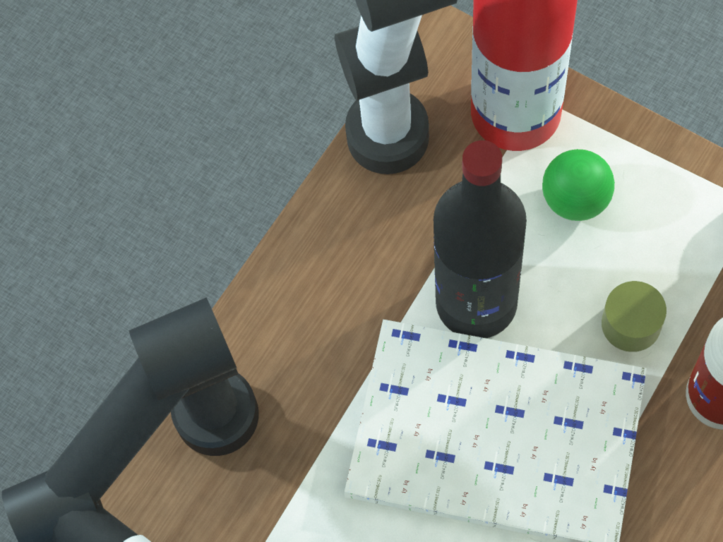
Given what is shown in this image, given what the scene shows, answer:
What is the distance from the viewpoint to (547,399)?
54.90 inches

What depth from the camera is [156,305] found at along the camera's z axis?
215.6cm

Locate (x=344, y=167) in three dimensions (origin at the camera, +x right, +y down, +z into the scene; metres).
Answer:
(-0.016, -0.100, 1.509)

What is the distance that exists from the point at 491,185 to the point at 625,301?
0.891 ft

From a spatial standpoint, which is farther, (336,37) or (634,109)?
(634,109)

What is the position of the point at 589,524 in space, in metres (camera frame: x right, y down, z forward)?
(0.196, 0.218, 1.351)

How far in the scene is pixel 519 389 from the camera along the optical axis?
139.9cm

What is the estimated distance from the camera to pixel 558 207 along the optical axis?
4.713ft

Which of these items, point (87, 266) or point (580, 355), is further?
point (87, 266)

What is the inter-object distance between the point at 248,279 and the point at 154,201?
2.538 feet

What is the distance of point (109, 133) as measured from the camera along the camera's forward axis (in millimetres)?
2259

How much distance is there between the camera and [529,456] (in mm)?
1376

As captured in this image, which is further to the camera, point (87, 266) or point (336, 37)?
point (87, 266)

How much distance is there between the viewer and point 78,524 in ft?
3.858

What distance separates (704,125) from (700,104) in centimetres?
3.3

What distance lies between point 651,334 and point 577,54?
37.50 inches

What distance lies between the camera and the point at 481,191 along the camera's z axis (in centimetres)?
119.3
